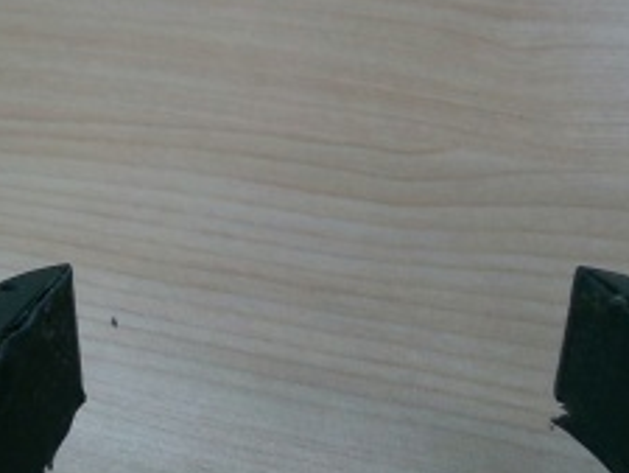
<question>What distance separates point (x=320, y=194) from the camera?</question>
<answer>165 mm from the camera.</answer>
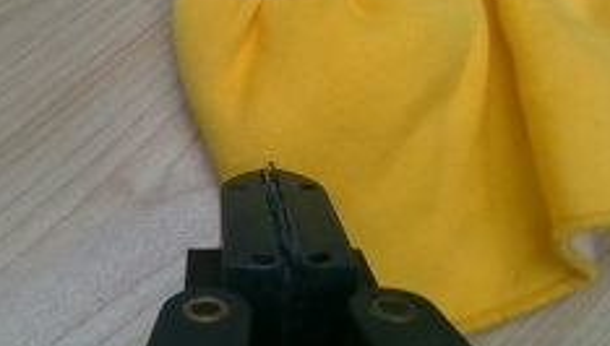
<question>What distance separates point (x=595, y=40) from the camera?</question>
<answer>130 mm from the camera.</answer>
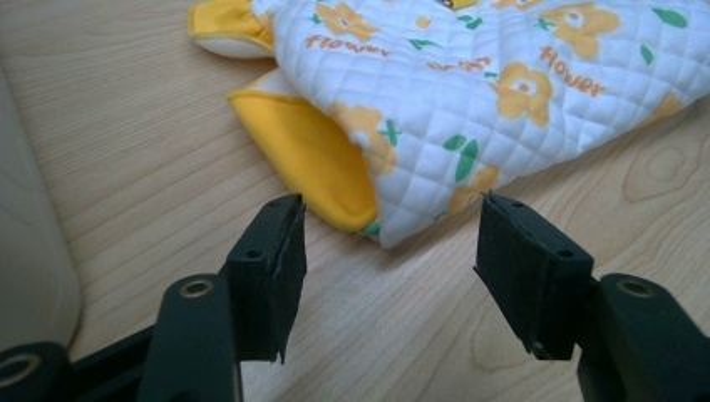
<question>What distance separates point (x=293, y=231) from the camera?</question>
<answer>87 mm from the camera.</answer>
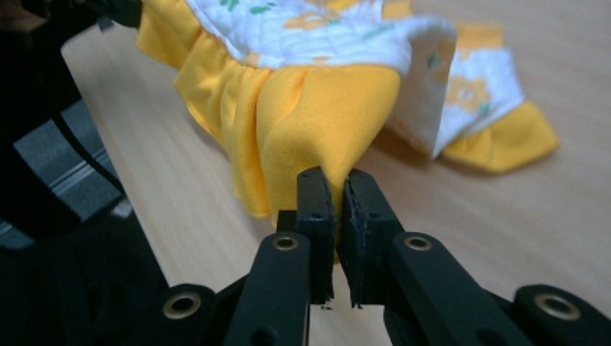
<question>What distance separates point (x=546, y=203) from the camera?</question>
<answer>166 mm from the camera.</answer>
